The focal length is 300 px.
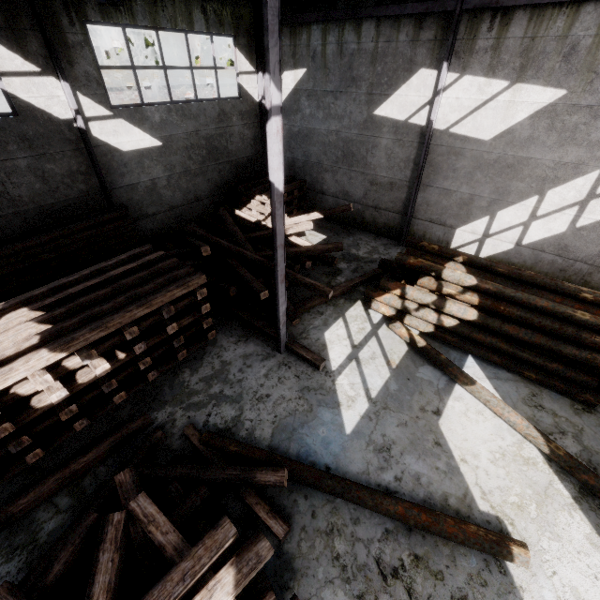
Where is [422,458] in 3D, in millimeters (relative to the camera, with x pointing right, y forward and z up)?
(2348, 5758, -3050)

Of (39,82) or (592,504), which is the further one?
(39,82)

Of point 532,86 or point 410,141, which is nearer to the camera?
point 532,86

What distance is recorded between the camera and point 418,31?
30.2ft

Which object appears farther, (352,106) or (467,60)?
(352,106)

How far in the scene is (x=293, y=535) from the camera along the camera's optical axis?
15.7 ft

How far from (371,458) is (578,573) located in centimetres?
323

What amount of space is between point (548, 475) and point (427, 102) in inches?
421

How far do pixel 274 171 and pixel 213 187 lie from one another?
9.74m

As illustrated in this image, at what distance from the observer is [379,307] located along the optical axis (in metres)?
8.84

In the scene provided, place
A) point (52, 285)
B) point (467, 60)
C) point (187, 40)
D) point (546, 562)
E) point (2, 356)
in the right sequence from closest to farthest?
1. point (546, 562)
2. point (2, 356)
3. point (52, 285)
4. point (467, 60)
5. point (187, 40)

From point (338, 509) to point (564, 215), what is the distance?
10404 mm

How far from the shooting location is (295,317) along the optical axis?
8.01 meters

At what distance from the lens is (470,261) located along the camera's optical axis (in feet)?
25.9

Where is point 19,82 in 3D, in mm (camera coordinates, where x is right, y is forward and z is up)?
(-7294, 7793, 5662)

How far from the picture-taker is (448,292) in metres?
7.77

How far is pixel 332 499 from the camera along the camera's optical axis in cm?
520

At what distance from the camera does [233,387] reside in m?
6.99

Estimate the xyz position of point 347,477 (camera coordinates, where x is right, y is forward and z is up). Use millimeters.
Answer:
(865, 5480, -3245)

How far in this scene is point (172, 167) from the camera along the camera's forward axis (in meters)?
11.8

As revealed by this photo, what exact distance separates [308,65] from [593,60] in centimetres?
878

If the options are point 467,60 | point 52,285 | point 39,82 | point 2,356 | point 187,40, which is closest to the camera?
point 2,356

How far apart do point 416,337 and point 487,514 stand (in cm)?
386
